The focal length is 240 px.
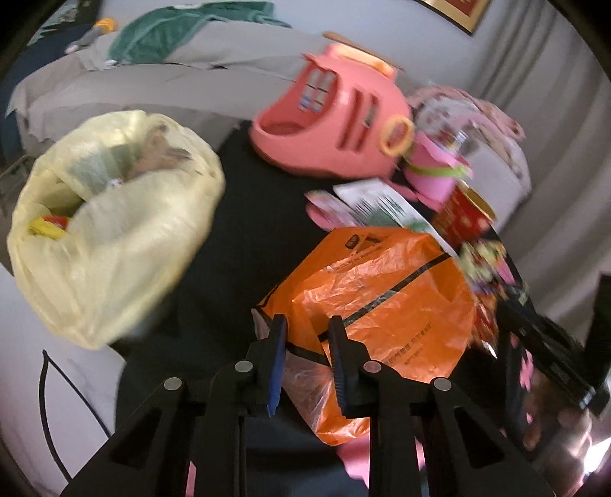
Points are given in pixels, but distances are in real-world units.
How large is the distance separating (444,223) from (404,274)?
6.47 inches

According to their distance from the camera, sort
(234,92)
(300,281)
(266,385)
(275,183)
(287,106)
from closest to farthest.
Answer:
(266,385) < (300,281) < (275,183) < (287,106) < (234,92)

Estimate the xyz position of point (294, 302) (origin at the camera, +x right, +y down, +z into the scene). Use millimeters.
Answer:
(-6, 23, 120)

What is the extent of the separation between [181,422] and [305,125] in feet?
1.327

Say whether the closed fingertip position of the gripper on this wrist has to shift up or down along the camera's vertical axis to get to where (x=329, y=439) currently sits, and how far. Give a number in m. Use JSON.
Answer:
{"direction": "down", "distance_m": 0.064}

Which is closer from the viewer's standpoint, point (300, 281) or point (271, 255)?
point (300, 281)

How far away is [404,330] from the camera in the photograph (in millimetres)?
125

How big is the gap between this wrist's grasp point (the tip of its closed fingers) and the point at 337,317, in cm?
2.4

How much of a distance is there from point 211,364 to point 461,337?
0.536ft

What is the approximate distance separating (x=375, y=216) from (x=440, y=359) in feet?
0.503

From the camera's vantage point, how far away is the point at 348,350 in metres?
0.089

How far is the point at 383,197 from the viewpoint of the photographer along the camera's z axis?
253 mm

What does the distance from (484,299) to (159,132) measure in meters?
0.384

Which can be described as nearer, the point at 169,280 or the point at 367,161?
the point at 169,280

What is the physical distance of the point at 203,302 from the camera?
0.490ft

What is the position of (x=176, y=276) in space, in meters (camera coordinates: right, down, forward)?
(-0.102, 0.014, 0.164)

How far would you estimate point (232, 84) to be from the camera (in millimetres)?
659

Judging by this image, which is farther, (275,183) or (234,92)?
(234,92)

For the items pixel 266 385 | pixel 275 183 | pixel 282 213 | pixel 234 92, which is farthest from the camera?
pixel 234 92

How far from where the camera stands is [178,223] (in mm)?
158

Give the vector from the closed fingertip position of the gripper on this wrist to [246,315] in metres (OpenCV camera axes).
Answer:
(-0.041, 0.004, 0.024)

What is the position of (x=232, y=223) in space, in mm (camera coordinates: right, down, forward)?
(-65, -31, 198)

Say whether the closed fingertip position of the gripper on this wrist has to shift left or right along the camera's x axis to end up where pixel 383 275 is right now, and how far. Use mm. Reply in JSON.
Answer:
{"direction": "right", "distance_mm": 47}

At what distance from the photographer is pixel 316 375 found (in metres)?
0.105

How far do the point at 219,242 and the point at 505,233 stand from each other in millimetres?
892

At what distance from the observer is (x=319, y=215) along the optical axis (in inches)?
9.49

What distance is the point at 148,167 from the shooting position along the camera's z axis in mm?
160
